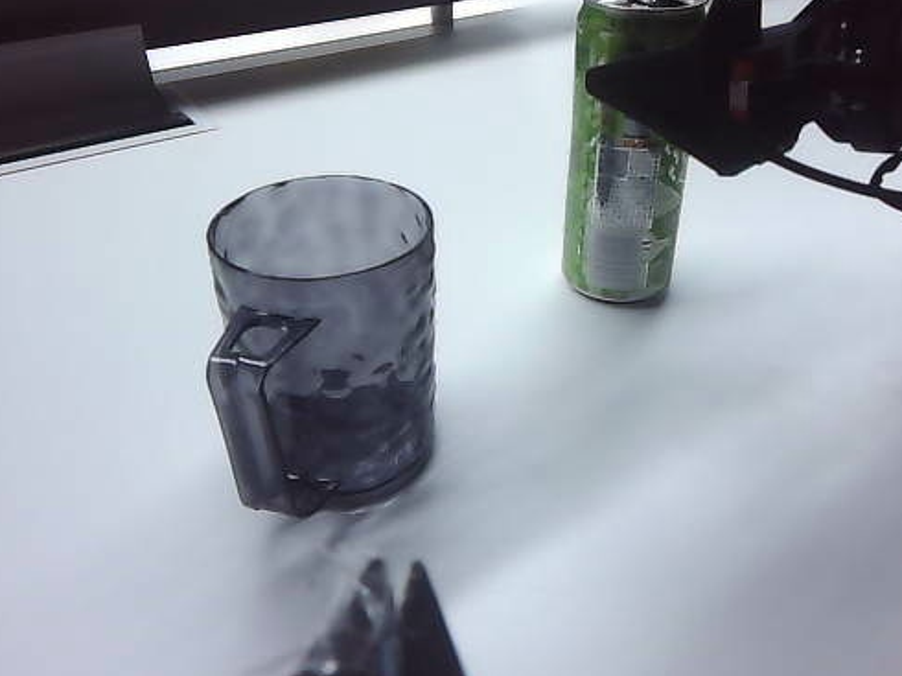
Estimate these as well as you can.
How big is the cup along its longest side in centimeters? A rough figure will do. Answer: 12
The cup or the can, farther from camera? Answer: can
